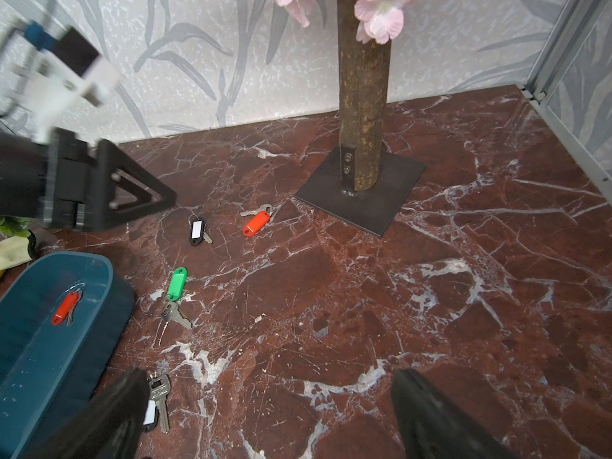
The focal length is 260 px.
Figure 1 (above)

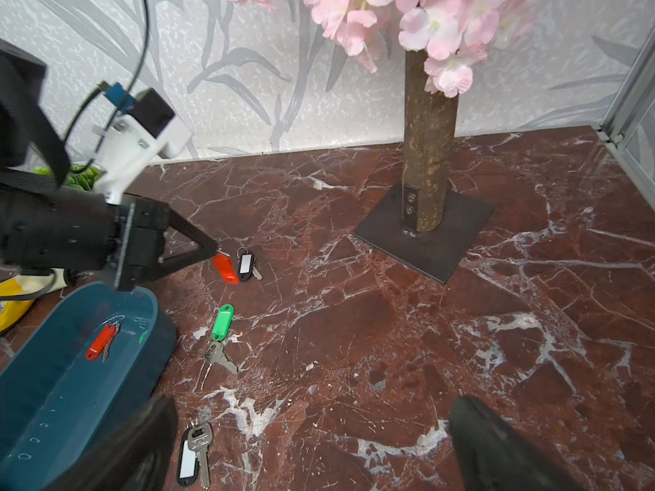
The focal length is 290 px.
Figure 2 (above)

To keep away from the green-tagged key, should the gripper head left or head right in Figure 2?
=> right
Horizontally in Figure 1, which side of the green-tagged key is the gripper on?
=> right
